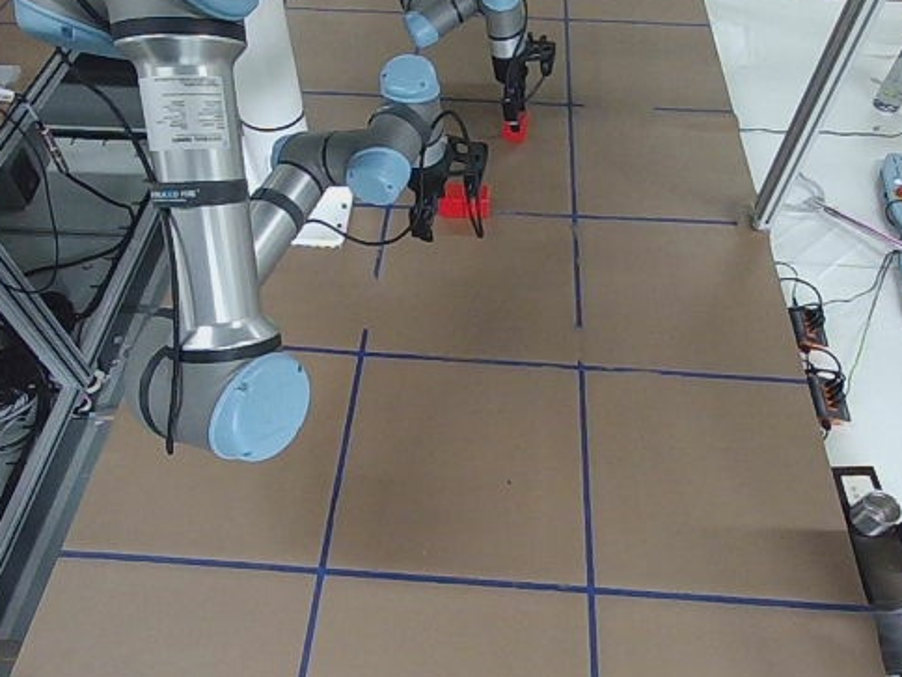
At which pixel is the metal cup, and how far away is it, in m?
(871, 511), 1.086 m
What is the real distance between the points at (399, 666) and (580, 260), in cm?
84.7
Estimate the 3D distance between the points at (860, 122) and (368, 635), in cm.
182.9
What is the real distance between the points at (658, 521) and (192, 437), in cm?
70.8
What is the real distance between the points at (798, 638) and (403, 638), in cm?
55.6
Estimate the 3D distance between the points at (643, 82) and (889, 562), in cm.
126.7
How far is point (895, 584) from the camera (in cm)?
104.7
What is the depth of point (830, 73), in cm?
115.4
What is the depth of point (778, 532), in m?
1.06
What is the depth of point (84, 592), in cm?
100.5
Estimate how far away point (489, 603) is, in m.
0.99
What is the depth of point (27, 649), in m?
0.96
